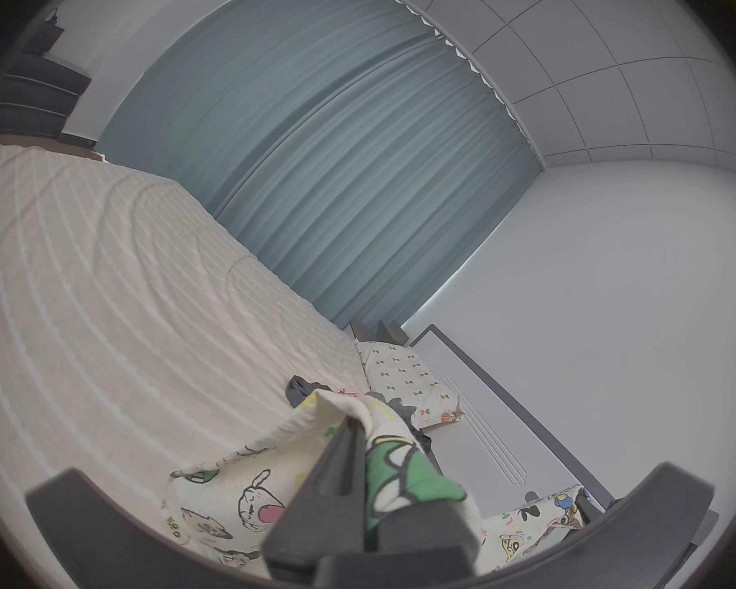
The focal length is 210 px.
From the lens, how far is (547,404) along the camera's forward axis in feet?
2.004

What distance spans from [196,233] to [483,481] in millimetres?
1563

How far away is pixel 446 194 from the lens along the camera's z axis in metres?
1.591

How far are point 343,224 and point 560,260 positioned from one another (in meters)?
1.447

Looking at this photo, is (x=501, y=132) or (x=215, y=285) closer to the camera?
(x=215, y=285)

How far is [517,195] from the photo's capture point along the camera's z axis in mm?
1714

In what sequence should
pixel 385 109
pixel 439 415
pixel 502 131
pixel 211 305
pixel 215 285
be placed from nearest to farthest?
pixel 211 305
pixel 215 285
pixel 439 415
pixel 385 109
pixel 502 131

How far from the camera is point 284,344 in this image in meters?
0.735

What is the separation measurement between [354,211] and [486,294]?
3.572ft

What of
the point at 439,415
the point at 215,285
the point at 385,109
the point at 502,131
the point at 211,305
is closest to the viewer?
the point at 211,305

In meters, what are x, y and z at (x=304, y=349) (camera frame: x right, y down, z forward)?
(-0.255, 0.219, 0.821)

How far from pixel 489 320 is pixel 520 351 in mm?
316

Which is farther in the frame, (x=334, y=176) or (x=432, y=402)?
(x=334, y=176)

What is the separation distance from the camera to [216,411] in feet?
1.092

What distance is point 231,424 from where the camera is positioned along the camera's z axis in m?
0.335

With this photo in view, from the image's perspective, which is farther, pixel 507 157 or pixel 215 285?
pixel 507 157

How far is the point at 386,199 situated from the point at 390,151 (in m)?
0.373

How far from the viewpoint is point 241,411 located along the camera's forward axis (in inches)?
15.02

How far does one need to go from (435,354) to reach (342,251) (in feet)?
3.181

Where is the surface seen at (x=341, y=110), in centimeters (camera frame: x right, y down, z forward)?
(-19.0, -133.0, 125.0)

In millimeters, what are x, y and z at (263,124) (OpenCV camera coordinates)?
(-730, -1193, 1166)

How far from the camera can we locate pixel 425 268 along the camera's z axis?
1.754 meters

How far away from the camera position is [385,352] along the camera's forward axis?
1.251m
